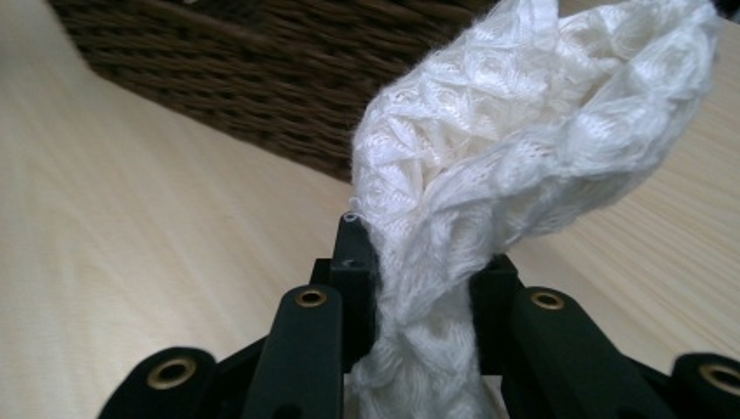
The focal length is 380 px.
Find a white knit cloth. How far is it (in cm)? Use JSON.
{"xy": [461, 192], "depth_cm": 7.3}
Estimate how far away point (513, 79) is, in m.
0.09
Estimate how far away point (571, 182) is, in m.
0.07
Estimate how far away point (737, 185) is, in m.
0.23
